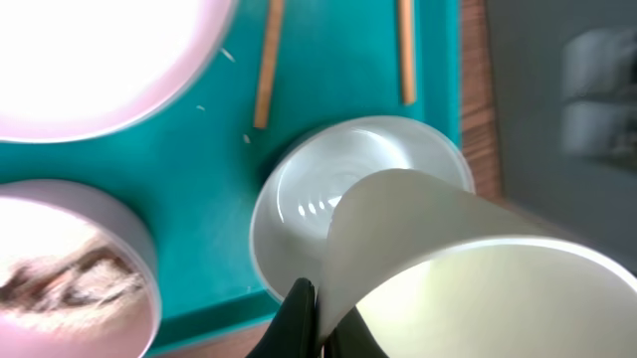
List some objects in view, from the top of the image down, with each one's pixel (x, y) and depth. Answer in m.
1. wooden chopstick: [405, 33]; 0.175 m
2. wooden chopstick: [272, 38]; 0.163 m
3. pink bowl: [71, 70]; 0.149 m
4. teal tray: [195, 171]; 0.183 m
5. white bowl: [293, 211]; 0.198 m
6. white bowl: [125, 232]; 0.155 m

